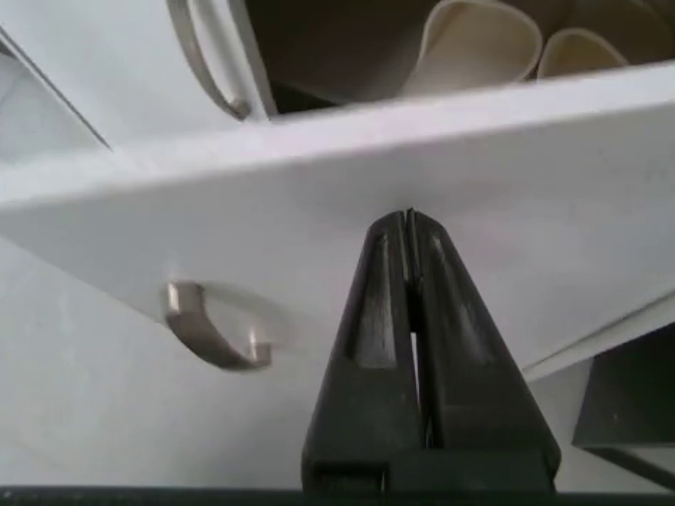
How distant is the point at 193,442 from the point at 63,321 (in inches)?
15.78

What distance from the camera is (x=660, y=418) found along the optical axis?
1.859ft

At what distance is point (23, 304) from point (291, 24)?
97.7 centimetres

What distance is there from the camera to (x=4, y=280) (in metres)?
1.100

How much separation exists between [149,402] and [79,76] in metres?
0.742

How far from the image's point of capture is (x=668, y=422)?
1.777ft

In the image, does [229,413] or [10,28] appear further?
[229,413]

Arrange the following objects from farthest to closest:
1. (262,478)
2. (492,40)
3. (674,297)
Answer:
(262,478)
(492,40)
(674,297)

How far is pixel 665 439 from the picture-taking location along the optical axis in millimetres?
535

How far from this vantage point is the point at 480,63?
371mm

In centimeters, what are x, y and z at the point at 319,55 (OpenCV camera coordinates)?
(-1.5, -17.7, 41.3)

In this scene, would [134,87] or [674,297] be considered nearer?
[674,297]

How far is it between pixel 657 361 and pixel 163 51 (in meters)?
0.718

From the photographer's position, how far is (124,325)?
103.2 centimetres

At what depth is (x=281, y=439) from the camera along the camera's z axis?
0.921 m

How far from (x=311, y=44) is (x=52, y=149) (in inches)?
41.27

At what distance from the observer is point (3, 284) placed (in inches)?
43.22

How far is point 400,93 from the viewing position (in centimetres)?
38.0

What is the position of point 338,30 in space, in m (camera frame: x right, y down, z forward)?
(0.001, -0.205, 0.422)

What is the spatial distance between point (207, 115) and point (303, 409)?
714mm

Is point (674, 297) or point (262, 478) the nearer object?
point (674, 297)

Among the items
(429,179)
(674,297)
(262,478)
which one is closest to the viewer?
(429,179)

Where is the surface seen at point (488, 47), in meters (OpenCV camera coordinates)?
(0.124, -0.169, 0.369)
